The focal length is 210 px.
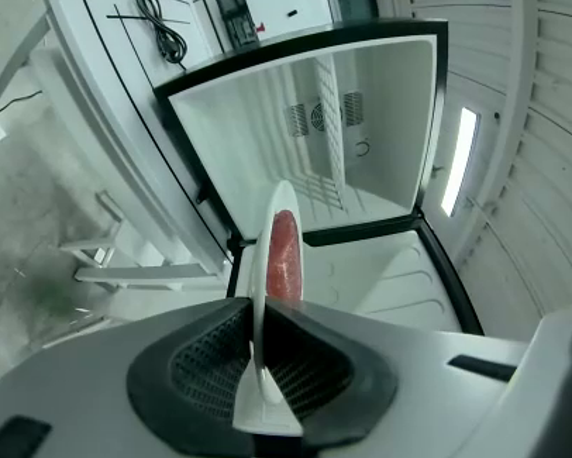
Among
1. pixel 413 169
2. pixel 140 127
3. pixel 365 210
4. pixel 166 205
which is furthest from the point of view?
pixel 365 210

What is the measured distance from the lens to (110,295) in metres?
0.870

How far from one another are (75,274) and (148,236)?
0.583 meters

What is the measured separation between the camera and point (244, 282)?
16.05 inches

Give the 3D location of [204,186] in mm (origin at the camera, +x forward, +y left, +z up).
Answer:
(412, 166, 84)

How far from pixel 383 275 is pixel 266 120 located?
17.44 inches

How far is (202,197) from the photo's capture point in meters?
0.411

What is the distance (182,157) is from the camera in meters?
0.370

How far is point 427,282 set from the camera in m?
0.375

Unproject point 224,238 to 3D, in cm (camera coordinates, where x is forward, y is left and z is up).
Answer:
(53.4, 15.4, -2.8)

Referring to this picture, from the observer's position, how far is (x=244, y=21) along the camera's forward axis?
6.517ft

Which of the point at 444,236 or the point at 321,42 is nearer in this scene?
the point at 321,42

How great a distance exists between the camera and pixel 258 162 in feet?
1.959

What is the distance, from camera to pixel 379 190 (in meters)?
0.536

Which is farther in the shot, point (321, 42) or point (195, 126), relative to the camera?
point (195, 126)

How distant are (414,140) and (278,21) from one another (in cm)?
273.1

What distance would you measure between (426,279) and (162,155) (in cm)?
53.4

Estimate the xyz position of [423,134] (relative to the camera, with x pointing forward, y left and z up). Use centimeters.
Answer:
(33.8, -25.6, 16.0)

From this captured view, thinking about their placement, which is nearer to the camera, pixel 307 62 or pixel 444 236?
pixel 307 62

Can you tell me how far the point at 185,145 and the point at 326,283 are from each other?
37.2 centimetres

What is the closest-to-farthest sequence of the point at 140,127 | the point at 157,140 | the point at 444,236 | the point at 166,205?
the point at 140,127 < the point at 157,140 < the point at 166,205 < the point at 444,236

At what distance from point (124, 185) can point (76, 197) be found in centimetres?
61.8

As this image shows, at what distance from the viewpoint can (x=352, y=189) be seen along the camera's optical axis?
562 millimetres
